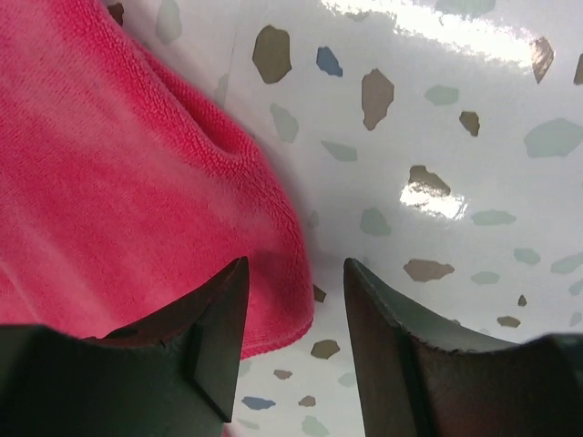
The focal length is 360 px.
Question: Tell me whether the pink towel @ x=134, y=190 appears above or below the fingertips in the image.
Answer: In the image, the pink towel @ x=134, y=190 is above the fingertips.

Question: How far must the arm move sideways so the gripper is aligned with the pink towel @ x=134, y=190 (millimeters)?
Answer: 69 millimeters to the left, approximately.

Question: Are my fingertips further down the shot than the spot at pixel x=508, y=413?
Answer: No.

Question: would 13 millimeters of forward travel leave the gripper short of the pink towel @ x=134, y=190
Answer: Yes.

